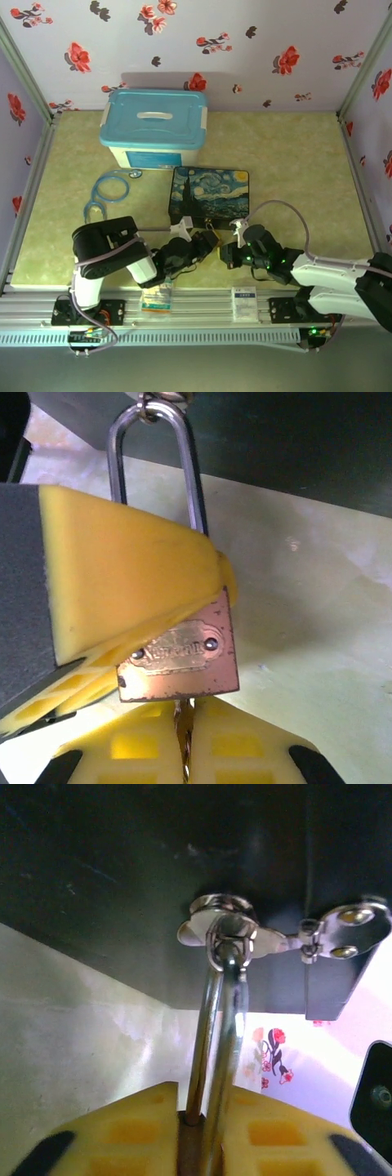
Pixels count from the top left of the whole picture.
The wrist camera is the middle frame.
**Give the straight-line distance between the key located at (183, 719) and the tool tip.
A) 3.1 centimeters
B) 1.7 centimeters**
B

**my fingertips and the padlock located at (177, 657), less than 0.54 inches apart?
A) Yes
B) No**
B

